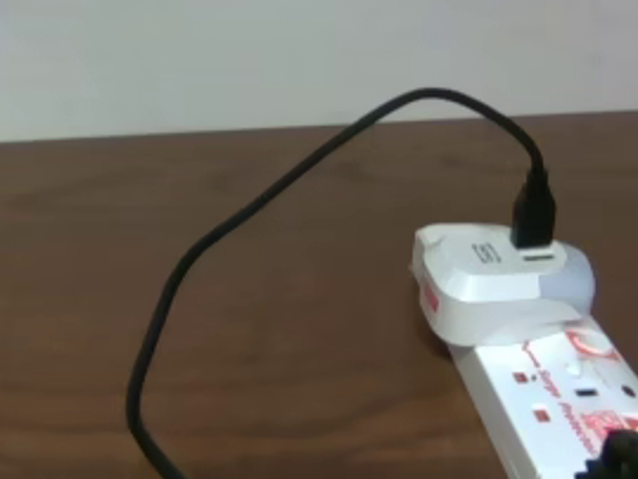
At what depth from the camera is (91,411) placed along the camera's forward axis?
33.7 cm

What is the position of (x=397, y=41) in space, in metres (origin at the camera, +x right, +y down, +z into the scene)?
(0.055, -0.147, 0.592)

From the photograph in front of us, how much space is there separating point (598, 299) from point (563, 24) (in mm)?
255

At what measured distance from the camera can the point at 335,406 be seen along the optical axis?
35.2cm

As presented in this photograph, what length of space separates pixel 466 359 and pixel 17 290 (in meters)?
0.242

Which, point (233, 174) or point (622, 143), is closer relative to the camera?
point (233, 174)

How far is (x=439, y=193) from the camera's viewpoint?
53.9 centimetres

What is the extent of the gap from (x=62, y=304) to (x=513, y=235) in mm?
232

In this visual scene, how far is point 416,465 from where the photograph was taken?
0.325m

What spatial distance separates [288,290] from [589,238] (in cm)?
18.8

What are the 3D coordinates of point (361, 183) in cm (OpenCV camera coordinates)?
(2.7, -3.8, 54.6)

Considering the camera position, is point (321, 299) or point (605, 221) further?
point (605, 221)

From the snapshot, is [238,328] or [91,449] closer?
[91,449]

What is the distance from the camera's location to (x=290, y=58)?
0.586 m

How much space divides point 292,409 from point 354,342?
0.191 ft

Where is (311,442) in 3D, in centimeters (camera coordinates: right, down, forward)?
(-0.4, 8.7, 33.2)

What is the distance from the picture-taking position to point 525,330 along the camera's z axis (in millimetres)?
346

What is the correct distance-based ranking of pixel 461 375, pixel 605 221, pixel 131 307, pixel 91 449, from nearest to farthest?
pixel 91 449 < pixel 461 375 < pixel 131 307 < pixel 605 221

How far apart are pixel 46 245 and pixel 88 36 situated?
18.4cm

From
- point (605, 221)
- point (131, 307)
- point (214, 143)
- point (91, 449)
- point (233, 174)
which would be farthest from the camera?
point (214, 143)

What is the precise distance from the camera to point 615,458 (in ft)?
0.309

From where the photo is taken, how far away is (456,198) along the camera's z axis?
53.3 centimetres

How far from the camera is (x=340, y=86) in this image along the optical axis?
603 millimetres
